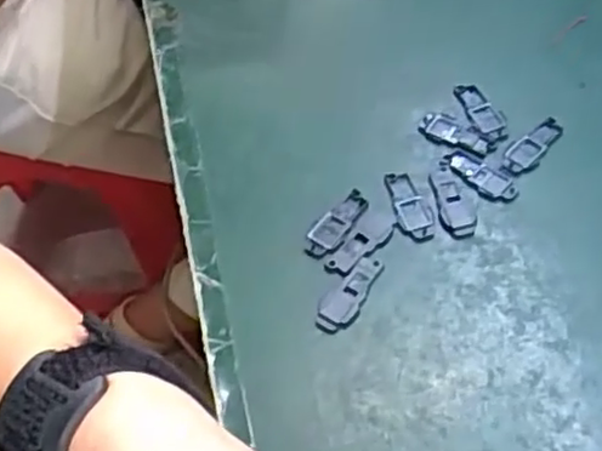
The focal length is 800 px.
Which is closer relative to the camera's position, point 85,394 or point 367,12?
point 85,394

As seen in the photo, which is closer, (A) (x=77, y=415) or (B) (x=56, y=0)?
(A) (x=77, y=415)

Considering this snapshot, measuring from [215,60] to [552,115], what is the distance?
0.613ft

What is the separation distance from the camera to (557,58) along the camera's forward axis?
1.406 ft

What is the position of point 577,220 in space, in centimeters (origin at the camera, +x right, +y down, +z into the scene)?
(13.0, -0.3, 37.1)

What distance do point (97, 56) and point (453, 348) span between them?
50.8 centimetres

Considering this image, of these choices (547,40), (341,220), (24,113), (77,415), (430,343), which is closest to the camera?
(77,415)

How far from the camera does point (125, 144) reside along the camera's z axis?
762mm

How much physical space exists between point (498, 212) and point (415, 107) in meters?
0.078

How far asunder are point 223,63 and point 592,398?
263mm

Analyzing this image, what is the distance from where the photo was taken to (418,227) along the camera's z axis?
0.374m

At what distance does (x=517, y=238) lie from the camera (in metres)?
0.366

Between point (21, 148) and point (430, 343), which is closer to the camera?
point (430, 343)

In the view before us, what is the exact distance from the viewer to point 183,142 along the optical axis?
1.370 ft

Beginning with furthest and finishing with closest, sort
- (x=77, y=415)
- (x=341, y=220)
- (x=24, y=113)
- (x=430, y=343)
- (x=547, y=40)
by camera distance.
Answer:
(x=24, y=113) → (x=547, y=40) → (x=341, y=220) → (x=430, y=343) → (x=77, y=415)

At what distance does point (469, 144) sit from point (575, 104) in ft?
0.205

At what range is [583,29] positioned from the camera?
1.446 ft

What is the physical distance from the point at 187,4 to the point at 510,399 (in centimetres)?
29.1

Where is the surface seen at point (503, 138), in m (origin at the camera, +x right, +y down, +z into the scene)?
(0.101, -0.044, 0.398)

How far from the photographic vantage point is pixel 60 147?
2.502ft

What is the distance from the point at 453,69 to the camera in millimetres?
428

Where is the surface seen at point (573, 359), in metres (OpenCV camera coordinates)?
(0.114, 0.056, 0.330)

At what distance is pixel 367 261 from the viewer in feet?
1.193
